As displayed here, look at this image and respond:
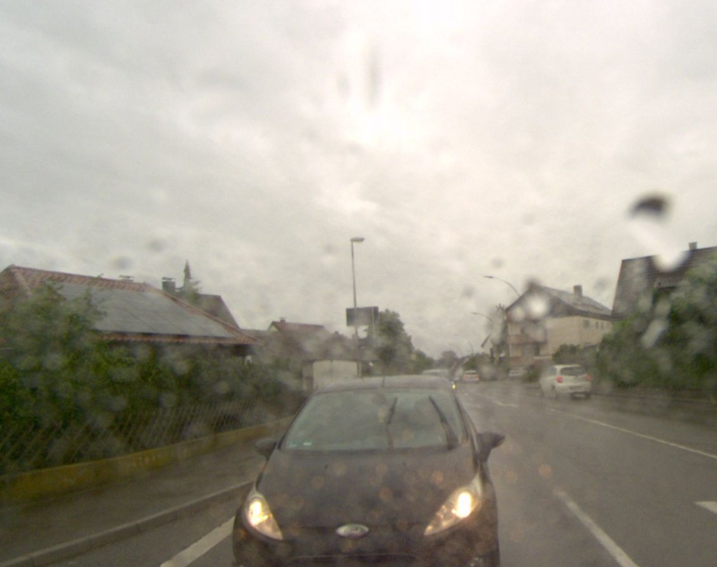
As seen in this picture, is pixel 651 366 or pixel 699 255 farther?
pixel 699 255

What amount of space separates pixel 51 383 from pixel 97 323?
13.9 ft

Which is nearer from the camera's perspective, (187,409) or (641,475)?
(641,475)

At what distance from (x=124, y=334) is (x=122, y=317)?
142 cm

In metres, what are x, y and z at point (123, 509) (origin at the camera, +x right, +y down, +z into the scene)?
(-2.79, 2.76, 7.26)

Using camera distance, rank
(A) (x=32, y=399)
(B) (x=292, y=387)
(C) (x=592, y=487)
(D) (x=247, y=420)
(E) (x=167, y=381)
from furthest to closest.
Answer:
(B) (x=292, y=387) → (D) (x=247, y=420) → (E) (x=167, y=381) → (A) (x=32, y=399) → (C) (x=592, y=487)

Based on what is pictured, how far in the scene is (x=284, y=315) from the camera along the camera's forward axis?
78.6 meters

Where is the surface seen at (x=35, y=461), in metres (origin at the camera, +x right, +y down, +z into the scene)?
(-3.85, 2.22, 7.55)

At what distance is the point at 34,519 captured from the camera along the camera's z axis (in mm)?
7155

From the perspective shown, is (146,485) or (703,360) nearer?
(146,485)

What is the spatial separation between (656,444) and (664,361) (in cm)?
1469

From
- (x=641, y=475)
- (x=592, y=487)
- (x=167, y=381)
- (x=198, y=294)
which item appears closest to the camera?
(x=592, y=487)

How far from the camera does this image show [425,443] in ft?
16.3

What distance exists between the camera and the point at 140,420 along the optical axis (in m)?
9.78

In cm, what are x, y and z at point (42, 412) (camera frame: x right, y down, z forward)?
(-395, 171, 803)

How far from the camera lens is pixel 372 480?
3.81 meters

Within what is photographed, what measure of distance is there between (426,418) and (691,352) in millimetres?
20289

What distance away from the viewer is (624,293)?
3804 cm

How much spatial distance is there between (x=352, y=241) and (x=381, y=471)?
25.5m

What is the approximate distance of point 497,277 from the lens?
52454 mm

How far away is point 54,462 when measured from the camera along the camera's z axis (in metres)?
7.77

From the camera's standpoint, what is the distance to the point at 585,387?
2285 cm

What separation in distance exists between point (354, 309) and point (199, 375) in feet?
58.1
